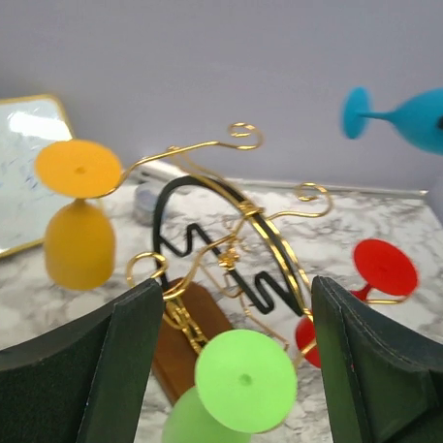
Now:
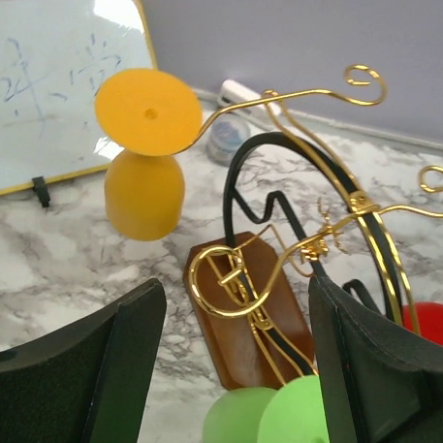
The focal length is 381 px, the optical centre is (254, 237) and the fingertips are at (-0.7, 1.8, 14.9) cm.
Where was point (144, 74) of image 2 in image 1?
[72, 143]
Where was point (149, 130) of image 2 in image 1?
[80, 181]
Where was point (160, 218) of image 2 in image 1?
[97, 264]
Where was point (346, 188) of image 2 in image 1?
[238, 200]
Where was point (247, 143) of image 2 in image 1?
[163, 192]
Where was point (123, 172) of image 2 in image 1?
[60, 226]
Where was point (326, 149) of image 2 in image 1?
[222, 180]
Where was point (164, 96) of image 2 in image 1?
[90, 157]
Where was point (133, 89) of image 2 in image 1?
[64, 155]
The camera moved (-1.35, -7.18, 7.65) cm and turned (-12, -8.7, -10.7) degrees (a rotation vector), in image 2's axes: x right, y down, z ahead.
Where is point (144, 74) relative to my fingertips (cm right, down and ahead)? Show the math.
In image 1: (72, 143)
Lens distortion: small
Without the rotation = (72, 143) rotated by (12, 8.7, 10.7) degrees = (155, 32)
Disparity in y = 32 − 74 = -42 px
Pixels from centre = 32 − 237 = -205 px
Depth = (focal length × move down − pixels from centre × move ahead) / disparity = (381 × (-7.18) − (-205) × 7.65) / (-42) = (-2735.58 − (-1568.25)) / (-42) = -1167.33 / (-42) = 27.8 cm
Right of the camera ≈ -8.1 cm
Down from the camera ≈ -12.1 cm
Offset = (right, down, depth) − fingertips = (-8.1, -12.1, 27.8) − (-0.7, 1.8, 14.9) = (-7.4, -13.9, 12.9) cm
Between the fingers? no
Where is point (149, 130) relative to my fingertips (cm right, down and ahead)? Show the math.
In image 1: (80, 181)
Lens distortion: small
Without the rotation = (80, 181) rotated by (12, 8.7, 10.7) degrees = (158, 74)
Disparity in y = 74 − 130 = -56 px
Pixels from centre = 74 − 237 = -163 px
Depth = (focal length × move down − pixels from centre × move ahead) / disparity = (381 × (-7.18) − (-163) × 7.65) / (-56) = (-2735.58 − (-1246.95)) / (-56) = -1488.63 / (-56) = 26.6 cm
Right of the camera = (x − centre x) × depth / focal length = (149 − 254) × 26.6 / 381 = -7.3 cm
Down from the camera = (y − centre y) × depth / focal length = (130 − 237) × 26.6 / 381 = -7.5 cm
Offset = (right, down, depth) − fingertips = (-7.3, -7.5, 26.6) − (-0.7, 1.8, 14.9) = (-6.6, -9.3, 11.7) cm
Between the fingers? no
